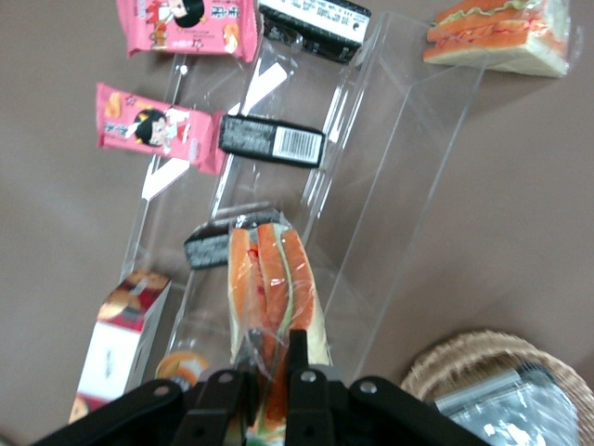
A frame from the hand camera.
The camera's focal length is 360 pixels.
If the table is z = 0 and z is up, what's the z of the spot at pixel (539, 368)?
2.8 in
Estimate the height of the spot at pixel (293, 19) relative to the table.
5.7 in
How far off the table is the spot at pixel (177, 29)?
2.7 in
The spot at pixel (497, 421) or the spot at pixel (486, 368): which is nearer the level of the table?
the spot at pixel (486, 368)
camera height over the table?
15.8 in
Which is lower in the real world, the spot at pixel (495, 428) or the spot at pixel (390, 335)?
the spot at pixel (390, 335)
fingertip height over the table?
10.3 in
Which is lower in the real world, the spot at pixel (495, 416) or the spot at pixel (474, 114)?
the spot at pixel (474, 114)
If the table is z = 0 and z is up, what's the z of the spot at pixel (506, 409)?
3.1 in
